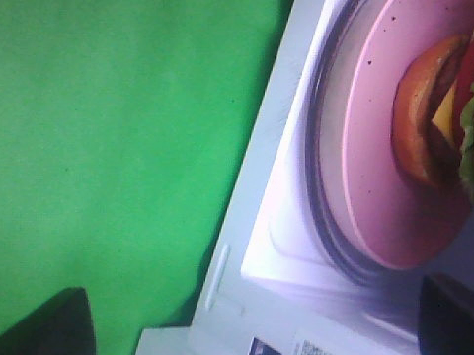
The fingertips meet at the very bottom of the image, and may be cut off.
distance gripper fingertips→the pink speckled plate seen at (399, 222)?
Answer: 25.5cm
